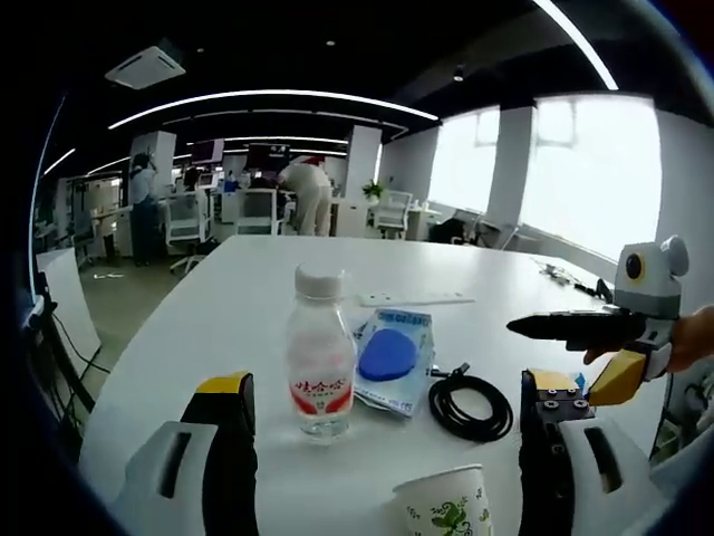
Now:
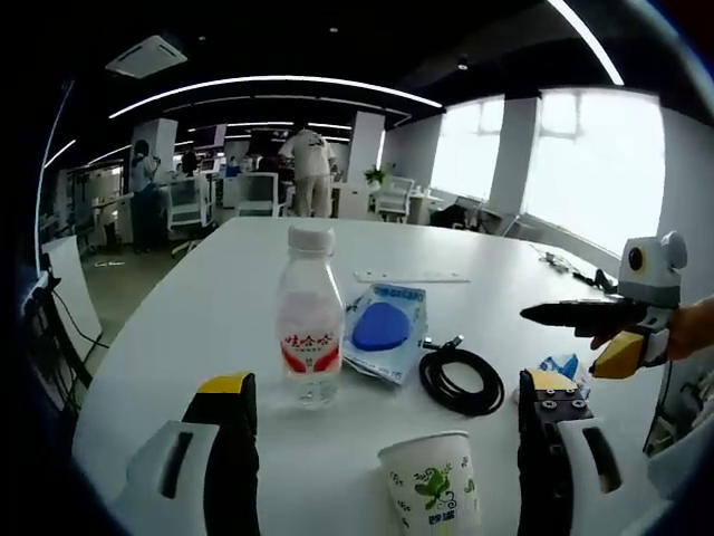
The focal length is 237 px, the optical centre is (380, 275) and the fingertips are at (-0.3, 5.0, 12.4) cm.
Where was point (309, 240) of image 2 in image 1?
[318, 287]
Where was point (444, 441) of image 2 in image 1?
[459, 476]
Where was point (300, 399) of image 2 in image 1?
[311, 434]
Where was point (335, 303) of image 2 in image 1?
[346, 344]
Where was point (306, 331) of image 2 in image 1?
[317, 375]
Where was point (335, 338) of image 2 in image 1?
[347, 383]
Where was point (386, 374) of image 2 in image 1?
[396, 407]
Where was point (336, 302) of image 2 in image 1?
[347, 343]
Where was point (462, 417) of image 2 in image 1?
[472, 444]
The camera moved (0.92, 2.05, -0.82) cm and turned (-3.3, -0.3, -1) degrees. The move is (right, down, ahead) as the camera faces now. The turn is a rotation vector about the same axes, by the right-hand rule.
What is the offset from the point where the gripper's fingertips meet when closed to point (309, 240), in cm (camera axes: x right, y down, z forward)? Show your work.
Match in image 1: (318, 287)
Lens distortion: small
With the camera's turn undone = (318, 287) rotated by (3.3, 0.3, 1) degrees = (319, 272)
Parallax in y = 272 − 240 = 32 px
Pixels from centre = 272 − 275 = -3 px
Depth = (focal length × move down − pixels from centre × move ahead) / parallax = (237 × 2.05 − (-3) × (-0.82)) / 32 = (485.85 − 2.46) / 32 = 483.39 / 32 = 15.1 cm
Right of the camera ≈ -4.7 cm
Down from the camera ≈ -2.3 cm
From the fingertips = (right, down, depth) − fingertips = (-4.7, -2.3, 15.1) − (-0.3, 5.0, 12.4) = (-4.4, -7.3, 2.7) cm
Between the fingers? no
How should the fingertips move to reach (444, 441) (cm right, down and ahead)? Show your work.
Match in image 1: (459, 476)
Lens distortion: too large to triangulate
Depth ≈ 13.0 cm
Right of the camera ≈ 4.4 cm
Down from the camera ≈ 11.5 cm
From the fingertips = (right, down, depth) − fingertips = (4.4, 11.5, 13.0) − (-0.3, 5.0, 12.4) = (4.7, 6.5, 0.6) cm
Between the fingers? no
